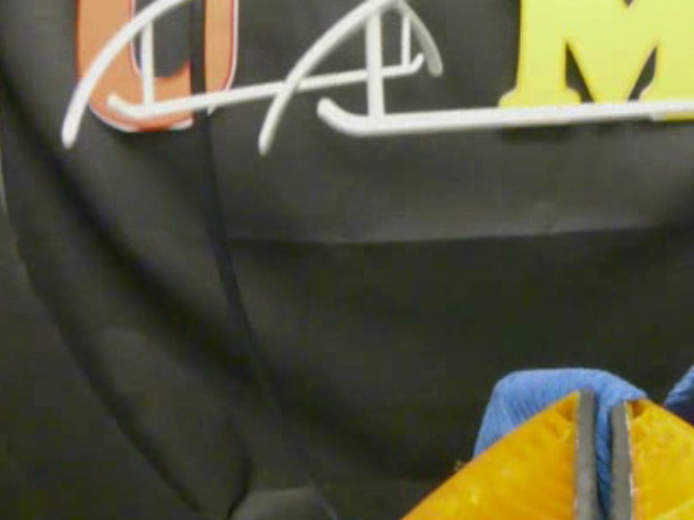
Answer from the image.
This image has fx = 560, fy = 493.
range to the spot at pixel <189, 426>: 97 centimeters
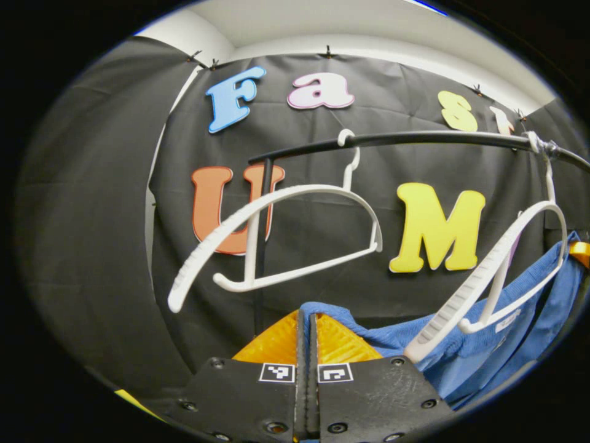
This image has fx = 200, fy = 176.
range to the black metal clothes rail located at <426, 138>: 16 centimeters
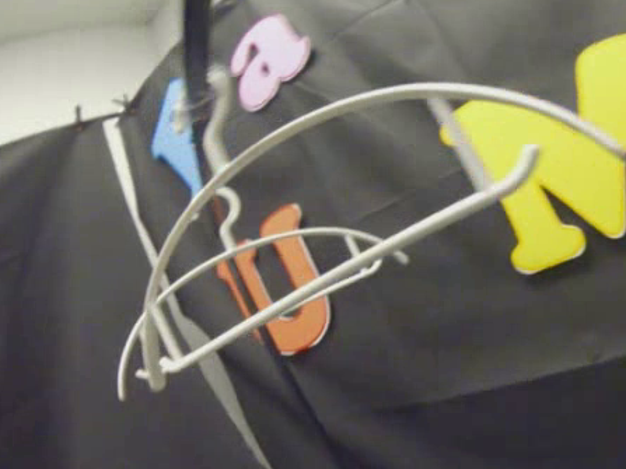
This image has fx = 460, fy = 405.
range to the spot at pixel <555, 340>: 57 centimeters
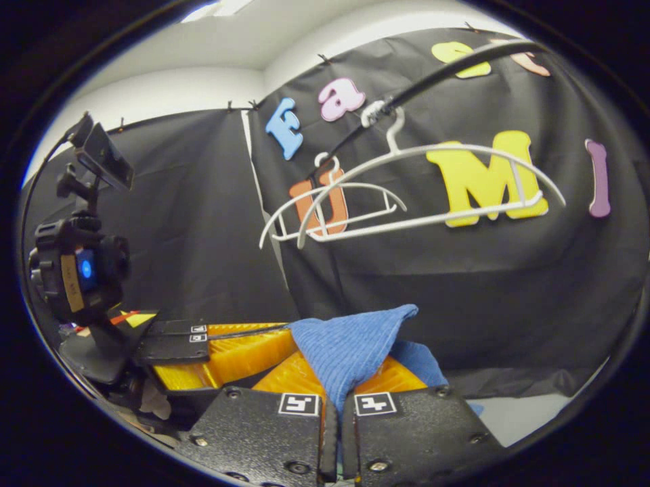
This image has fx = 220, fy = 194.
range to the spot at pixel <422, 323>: 73 centimeters
